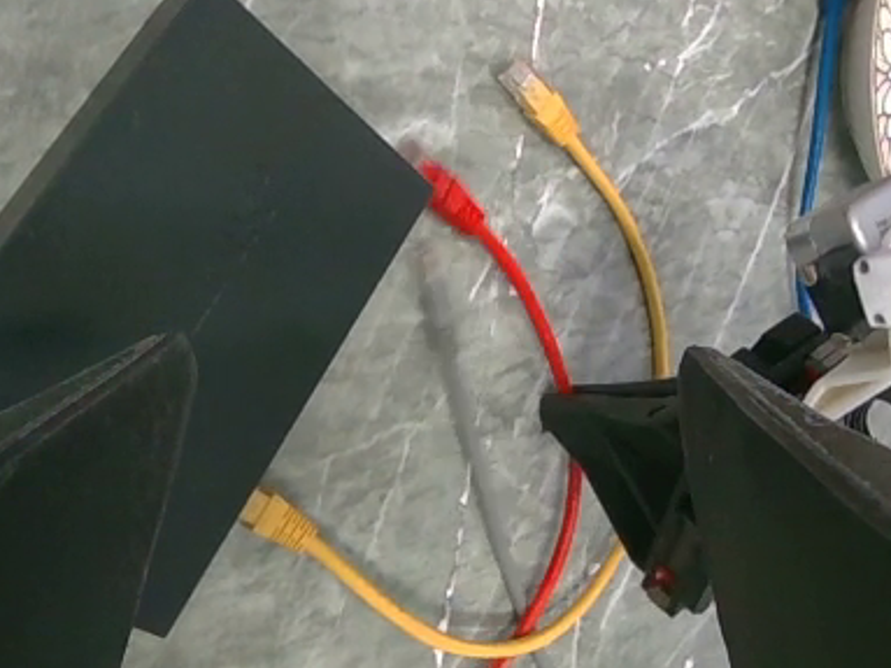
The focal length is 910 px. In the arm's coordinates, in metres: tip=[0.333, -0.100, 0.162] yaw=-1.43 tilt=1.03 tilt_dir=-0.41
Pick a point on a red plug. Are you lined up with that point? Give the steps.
Red plug: pixel (452, 199)
Spot straight below the gripper: (145, 293)
Error right in the image ≈ 0.118 m
Error up in the image ≈ 0.026 m
Image right, in the arm's axes = (cos(yaw), sin(yaw)) = (cos(-1.43), sin(-1.43)) = (0.140, -0.990)
Image up, in the arm's axes = (-sin(yaw), cos(yaw)) = (0.990, 0.140)
Move = error right × image right + error up × image up = 0.118 × (0.140, -0.990) + 0.026 × (0.990, 0.140) = (0.042, -0.113) m
New position = tip + move = (0.333, -0.100) + (0.042, -0.113) = (0.375, -0.213) m
Length of the move = √(0.042² + (-0.113)²) = 0.121 m
Lined up (within 0.02 m)? 0.121 ≥ 0.02, so no
